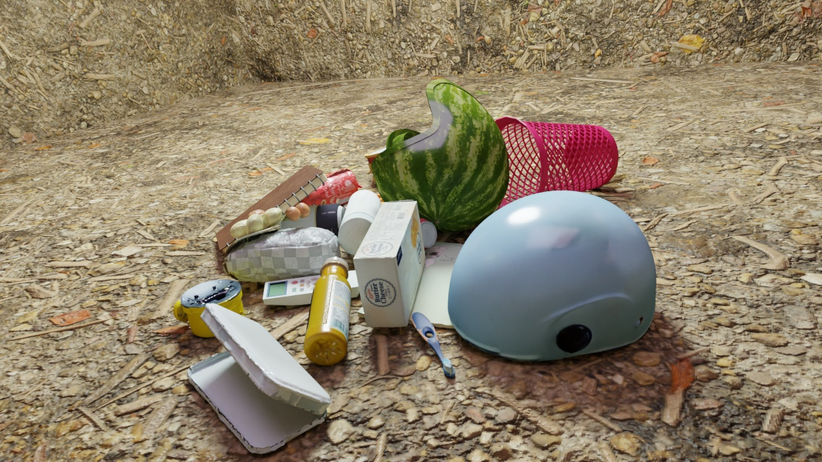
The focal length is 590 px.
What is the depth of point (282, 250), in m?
0.887
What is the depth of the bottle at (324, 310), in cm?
78.6
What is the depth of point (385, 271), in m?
0.809
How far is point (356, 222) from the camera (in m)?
1.012
